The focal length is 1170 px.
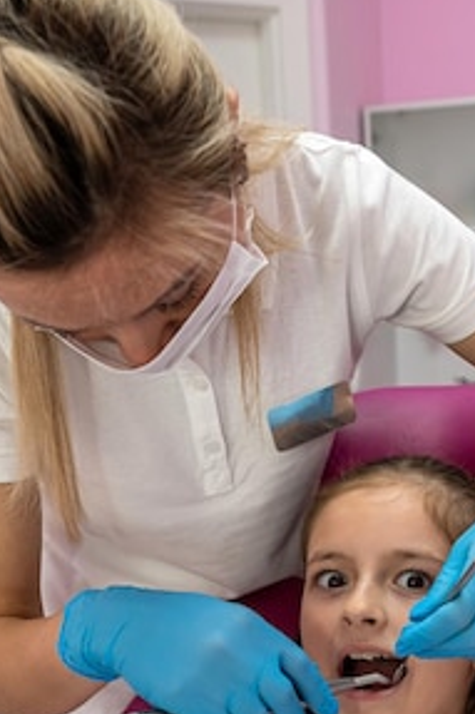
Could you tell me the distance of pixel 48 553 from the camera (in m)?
1.19

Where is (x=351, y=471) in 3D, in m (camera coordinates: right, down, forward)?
(0.12, 0.12, 1.20)

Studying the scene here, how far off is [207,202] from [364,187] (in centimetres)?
28

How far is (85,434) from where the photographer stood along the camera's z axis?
105 centimetres

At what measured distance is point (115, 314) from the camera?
0.84 meters

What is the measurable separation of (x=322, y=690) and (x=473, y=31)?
3091 mm

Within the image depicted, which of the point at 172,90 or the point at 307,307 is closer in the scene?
the point at 172,90

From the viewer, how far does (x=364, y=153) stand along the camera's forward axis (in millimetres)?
1120

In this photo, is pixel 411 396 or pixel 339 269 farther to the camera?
pixel 411 396

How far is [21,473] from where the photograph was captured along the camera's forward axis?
3.31ft

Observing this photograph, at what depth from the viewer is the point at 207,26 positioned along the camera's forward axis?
3348 millimetres

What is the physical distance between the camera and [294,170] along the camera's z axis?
106 centimetres

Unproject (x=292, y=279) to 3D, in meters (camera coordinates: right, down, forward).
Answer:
(0.05, -0.07, 1.08)

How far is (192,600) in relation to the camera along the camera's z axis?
96cm

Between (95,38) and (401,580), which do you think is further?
(401,580)

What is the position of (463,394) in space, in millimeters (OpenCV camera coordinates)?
(253, 41, 1297)

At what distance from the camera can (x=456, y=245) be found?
43.7 inches

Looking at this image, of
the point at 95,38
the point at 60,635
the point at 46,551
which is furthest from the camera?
the point at 46,551

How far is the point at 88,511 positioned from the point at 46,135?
45 cm

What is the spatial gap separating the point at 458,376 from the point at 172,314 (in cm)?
290

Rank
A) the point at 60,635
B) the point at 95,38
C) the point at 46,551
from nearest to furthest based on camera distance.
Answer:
the point at 95,38
the point at 60,635
the point at 46,551

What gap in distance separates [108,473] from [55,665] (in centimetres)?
18

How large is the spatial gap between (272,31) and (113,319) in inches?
100
